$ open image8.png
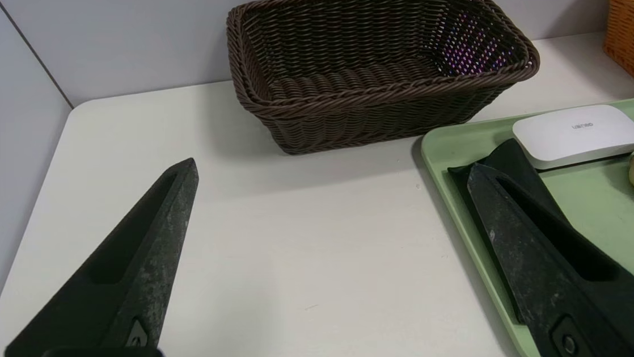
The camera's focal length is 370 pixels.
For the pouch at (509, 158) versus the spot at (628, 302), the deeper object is the pouch at (509, 158).
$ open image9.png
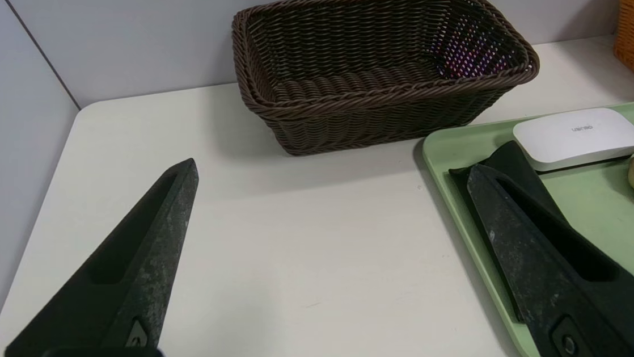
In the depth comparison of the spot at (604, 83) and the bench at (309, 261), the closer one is the bench at (309, 261).
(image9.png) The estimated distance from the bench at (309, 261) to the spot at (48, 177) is 32.8 centimetres.
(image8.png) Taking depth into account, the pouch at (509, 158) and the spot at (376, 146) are 13.7 centimetres apart.
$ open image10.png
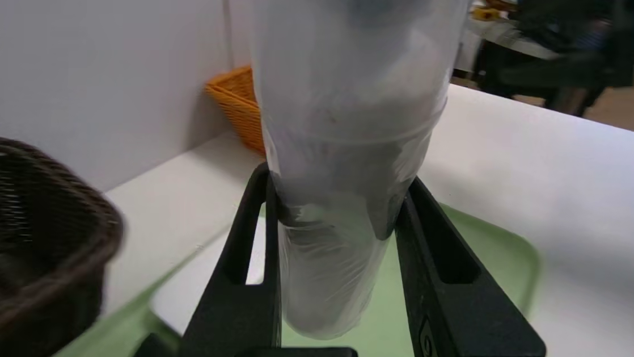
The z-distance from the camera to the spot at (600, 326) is 30.8 centimetres.
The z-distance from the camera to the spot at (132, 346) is 26.8 centimetres.
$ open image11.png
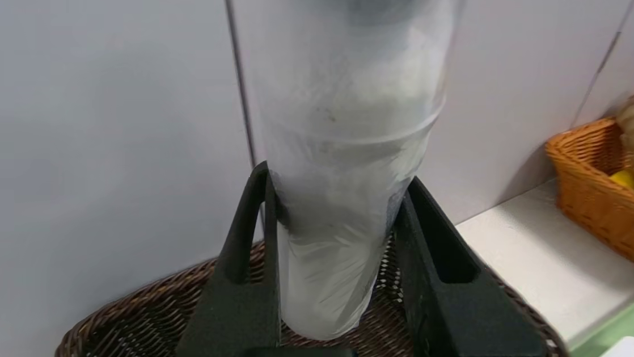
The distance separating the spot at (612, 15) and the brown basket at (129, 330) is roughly 52.7 centimetres.
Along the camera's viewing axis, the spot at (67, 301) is 24.4 centimetres out.
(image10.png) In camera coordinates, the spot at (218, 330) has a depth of 8.2 centimetres.
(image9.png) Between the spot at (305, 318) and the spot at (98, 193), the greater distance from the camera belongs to the spot at (98, 193).
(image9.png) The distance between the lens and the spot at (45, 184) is 40.9 centimetres.
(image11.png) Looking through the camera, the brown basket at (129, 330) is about 25.9 centimetres away.
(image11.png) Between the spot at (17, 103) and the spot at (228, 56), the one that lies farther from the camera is the spot at (228, 56).
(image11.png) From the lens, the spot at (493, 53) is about 32.2 centimetres away.
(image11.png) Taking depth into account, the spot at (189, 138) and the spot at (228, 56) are 5.6 centimetres apart.
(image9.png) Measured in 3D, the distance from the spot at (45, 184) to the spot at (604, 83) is 71.8 centimetres.
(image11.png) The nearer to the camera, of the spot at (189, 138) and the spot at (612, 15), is the spot at (189, 138).
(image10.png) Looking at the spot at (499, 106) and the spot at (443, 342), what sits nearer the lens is the spot at (443, 342).
